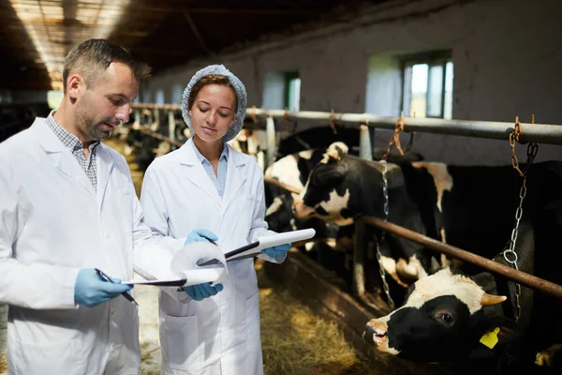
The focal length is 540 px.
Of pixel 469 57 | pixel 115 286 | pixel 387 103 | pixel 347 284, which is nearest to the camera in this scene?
pixel 115 286

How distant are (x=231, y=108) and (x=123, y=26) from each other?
927 cm

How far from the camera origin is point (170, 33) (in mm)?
11320

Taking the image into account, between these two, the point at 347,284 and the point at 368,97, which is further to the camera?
the point at 368,97

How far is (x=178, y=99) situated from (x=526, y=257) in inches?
681

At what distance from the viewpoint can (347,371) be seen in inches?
138

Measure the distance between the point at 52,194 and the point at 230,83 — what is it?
0.94 meters

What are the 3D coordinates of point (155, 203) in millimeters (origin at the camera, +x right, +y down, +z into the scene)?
(-536, 70, 2305)

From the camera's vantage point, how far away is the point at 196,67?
1593 cm

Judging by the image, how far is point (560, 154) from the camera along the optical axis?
460 centimetres

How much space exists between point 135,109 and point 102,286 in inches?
607

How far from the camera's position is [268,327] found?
425 cm

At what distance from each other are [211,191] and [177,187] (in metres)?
0.15

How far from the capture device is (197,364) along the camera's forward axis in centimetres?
224

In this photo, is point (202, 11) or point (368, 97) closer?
point (368, 97)

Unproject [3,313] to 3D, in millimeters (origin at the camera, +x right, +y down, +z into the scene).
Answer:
(-2149, 975, 4164)

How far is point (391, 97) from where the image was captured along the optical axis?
710 centimetres

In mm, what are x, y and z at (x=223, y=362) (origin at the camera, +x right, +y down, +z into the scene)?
(-246, 745, 2295)

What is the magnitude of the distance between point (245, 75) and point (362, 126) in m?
7.76

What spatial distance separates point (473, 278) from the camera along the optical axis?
2818 millimetres

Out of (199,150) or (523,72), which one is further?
(523,72)

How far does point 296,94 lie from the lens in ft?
34.5

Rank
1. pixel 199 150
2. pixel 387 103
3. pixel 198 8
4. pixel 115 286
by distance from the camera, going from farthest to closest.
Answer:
pixel 198 8 > pixel 387 103 > pixel 199 150 > pixel 115 286
